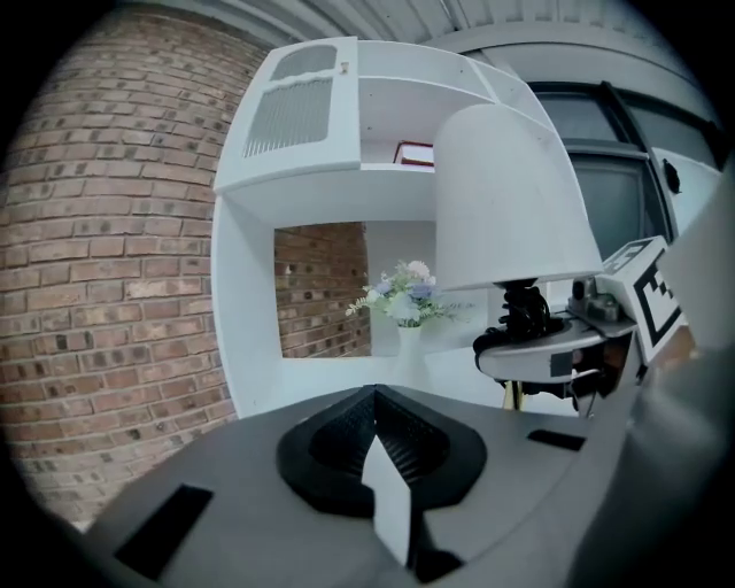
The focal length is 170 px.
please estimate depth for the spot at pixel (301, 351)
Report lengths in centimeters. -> 67.8 centimeters.
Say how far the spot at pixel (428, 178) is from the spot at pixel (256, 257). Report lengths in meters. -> 0.439 meters.
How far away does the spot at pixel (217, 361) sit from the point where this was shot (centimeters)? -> 41.8 centimeters.
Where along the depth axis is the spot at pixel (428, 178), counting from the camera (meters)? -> 0.283 meters.
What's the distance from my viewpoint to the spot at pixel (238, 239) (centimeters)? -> 31.9 centimeters.
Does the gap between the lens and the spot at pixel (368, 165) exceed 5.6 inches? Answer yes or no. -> Yes.
